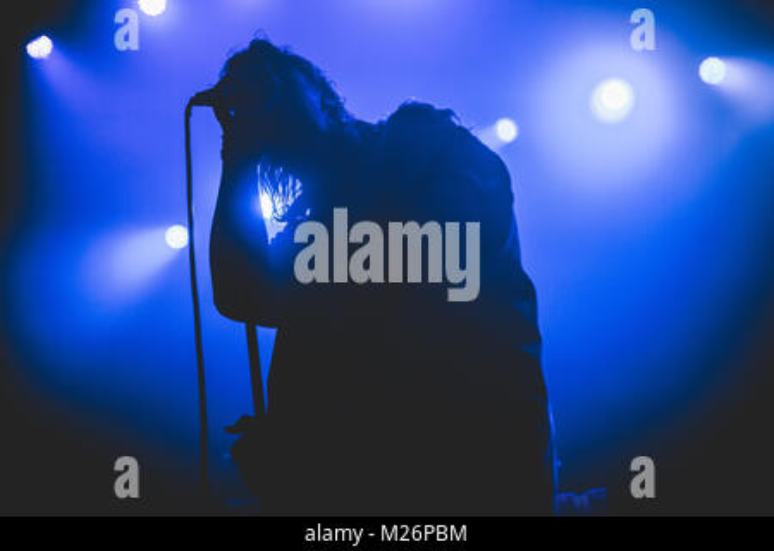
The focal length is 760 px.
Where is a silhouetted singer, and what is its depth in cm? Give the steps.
Pixel: (375, 340)
Opposite edges: (265, 40), (454, 512)
Apparent span = √((454 − 265)² + (512 − 40)²) = 508 px
Actual span ≈ 100.0 cm
Depth = focal length × actual span ÷ apparent span = 760 × 100.0 ÷ 508 = 149.6 cm
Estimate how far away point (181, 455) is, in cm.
194.7
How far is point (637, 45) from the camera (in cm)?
194.0
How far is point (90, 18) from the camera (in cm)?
196.2
